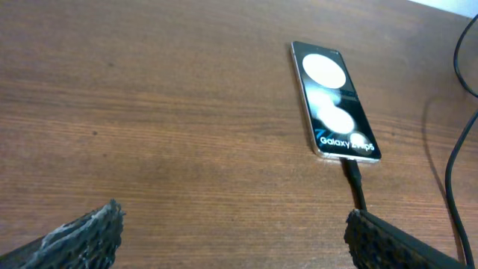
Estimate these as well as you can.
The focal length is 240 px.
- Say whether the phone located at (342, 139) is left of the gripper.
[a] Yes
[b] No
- [b]
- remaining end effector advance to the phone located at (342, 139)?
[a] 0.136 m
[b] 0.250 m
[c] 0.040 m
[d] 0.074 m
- [a]
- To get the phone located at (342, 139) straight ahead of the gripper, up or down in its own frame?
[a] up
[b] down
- [b]
